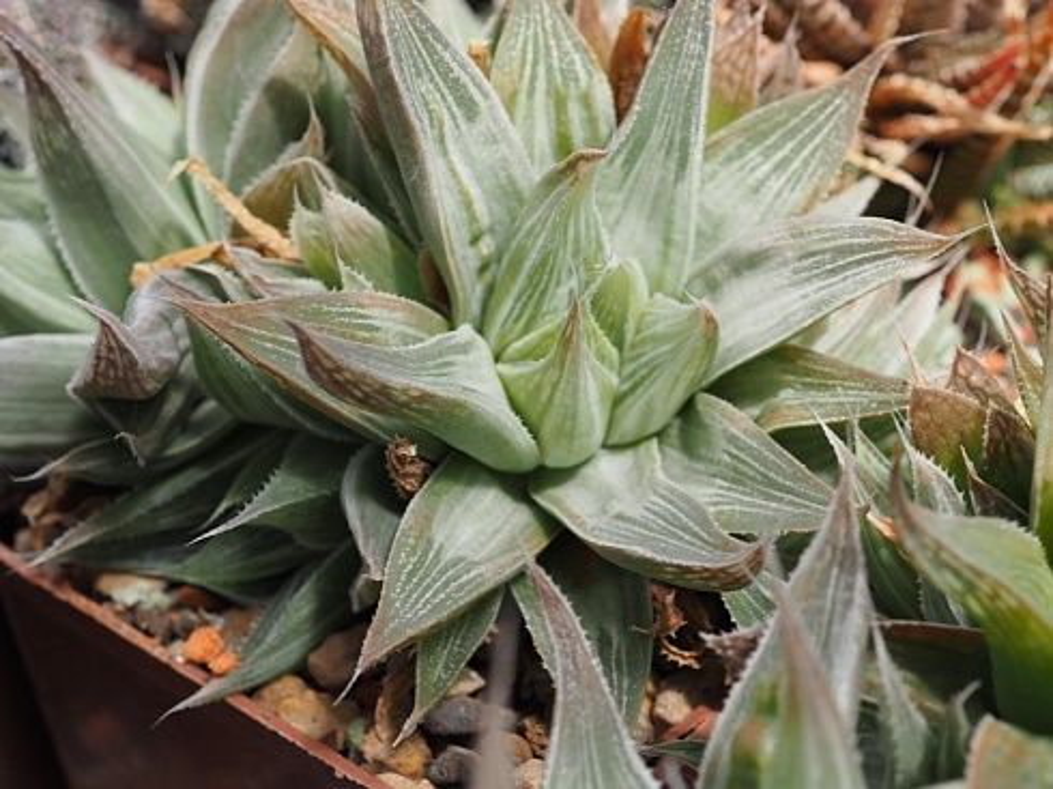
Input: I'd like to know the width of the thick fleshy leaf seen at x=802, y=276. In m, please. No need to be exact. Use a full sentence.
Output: Edge to edge, the thick fleshy leaf seen at x=802, y=276 spans 0.01m.
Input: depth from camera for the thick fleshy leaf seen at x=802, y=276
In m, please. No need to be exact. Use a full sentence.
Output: From the viewpoint of this photo, the thick fleshy leaf seen at x=802, y=276 is 0.19m away.
